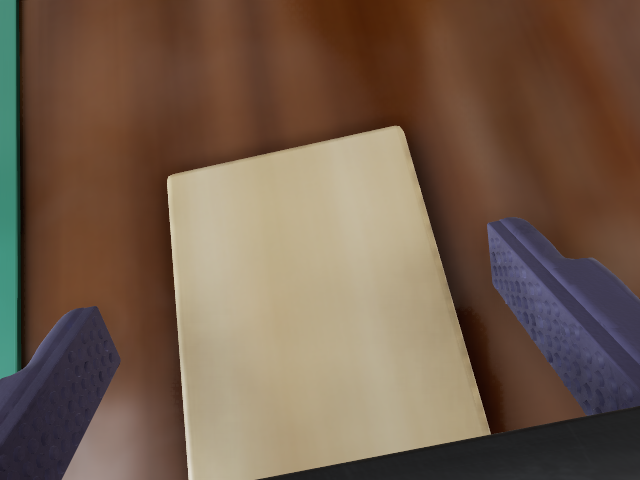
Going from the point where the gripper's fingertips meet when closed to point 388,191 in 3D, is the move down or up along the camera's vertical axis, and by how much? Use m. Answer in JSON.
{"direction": "up", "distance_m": 0.032}

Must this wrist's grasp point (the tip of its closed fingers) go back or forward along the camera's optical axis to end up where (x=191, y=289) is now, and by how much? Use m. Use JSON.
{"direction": "forward", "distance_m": 0.026}

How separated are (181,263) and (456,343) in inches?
3.71

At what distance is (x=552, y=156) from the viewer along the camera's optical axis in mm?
200

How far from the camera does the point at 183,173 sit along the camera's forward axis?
196 millimetres

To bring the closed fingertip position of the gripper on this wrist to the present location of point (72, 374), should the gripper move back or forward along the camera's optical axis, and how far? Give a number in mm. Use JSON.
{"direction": "back", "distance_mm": 22}

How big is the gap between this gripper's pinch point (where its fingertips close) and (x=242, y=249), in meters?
0.037

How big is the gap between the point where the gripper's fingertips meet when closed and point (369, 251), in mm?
35

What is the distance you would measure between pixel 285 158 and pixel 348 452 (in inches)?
3.99

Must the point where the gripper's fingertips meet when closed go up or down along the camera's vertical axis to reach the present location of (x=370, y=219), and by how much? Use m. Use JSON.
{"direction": "up", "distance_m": 0.022}

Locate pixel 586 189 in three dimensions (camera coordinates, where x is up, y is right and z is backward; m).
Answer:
(0.018, 0.097, -0.194)

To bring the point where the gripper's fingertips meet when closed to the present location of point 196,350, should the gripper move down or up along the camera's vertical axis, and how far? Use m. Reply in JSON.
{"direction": "down", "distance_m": 0.020}

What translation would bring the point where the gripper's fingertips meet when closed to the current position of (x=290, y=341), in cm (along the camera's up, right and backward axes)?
(-1.7, -0.3, -1.5)

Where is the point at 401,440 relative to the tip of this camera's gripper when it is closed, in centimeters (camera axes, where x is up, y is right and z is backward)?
(-4.2, 3.0, -0.1)

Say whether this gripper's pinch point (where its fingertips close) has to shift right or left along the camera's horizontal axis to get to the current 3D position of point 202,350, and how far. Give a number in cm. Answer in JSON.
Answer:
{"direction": "left", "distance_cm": 3.1}

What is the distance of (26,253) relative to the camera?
0.693ft

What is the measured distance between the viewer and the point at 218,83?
23.2cm

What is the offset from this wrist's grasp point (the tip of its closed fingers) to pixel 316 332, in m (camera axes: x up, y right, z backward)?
(-0.014, 0.006, -0.015)

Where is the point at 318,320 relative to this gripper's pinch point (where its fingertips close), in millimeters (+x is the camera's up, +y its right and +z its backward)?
(-10, 6, -17)

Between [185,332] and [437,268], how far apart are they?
8.4cm
